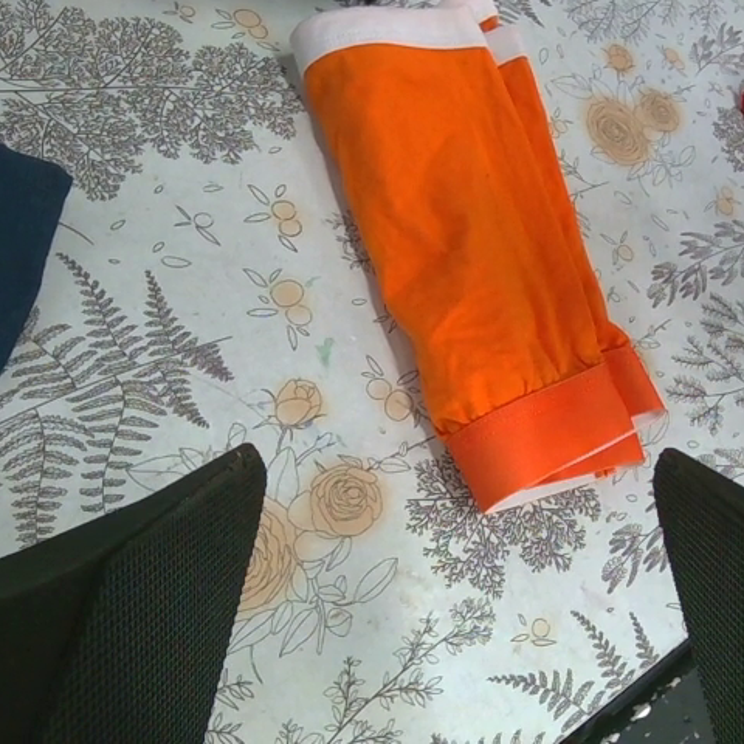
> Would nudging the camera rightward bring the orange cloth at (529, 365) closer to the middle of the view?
yes
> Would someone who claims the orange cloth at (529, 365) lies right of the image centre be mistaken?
no
